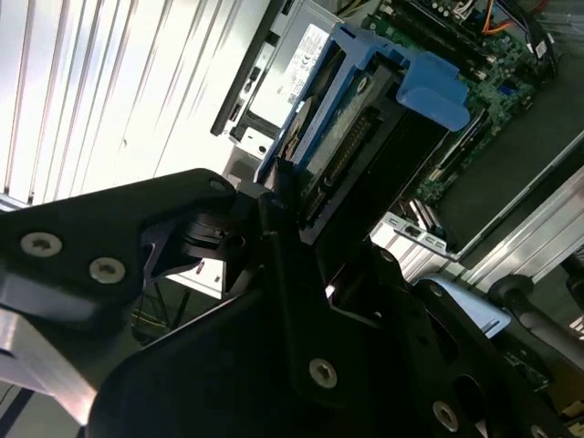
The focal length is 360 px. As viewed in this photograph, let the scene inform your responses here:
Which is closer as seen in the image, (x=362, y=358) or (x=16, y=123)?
(x=362, y=358)

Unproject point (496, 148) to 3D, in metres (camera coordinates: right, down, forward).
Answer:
(0.289, -0.097, 0.502)

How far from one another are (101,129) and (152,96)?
10.4cm

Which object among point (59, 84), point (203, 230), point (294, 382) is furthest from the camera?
point (59, 84)

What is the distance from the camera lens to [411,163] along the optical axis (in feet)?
0.347

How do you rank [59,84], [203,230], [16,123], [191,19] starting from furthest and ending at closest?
[16,123], [59,84], [191,19], [203,230]

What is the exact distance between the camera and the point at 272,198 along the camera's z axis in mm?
116

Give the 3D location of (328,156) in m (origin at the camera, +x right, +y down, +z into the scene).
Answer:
(0.013, -0.020, 0.118)

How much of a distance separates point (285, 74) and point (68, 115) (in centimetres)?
38.8

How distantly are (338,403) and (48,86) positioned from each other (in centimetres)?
63.5

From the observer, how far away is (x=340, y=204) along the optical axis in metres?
0.116

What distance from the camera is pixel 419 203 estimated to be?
0.565 metres

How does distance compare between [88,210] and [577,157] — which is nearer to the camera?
[88,210]

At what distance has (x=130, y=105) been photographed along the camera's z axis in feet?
1.771

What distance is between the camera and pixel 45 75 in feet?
1.711

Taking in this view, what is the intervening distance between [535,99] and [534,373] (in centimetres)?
201.4

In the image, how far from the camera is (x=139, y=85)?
524mm

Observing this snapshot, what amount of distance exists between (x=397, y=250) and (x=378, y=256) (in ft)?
1.856

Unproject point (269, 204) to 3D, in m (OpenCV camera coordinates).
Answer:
(-0.006, -0.004, 0.112)

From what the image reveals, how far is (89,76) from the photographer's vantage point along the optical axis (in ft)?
1.705

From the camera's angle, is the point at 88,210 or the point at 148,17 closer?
the point at 88,210

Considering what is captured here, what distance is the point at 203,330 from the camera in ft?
0.227

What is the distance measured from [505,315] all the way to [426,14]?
0.570 metres
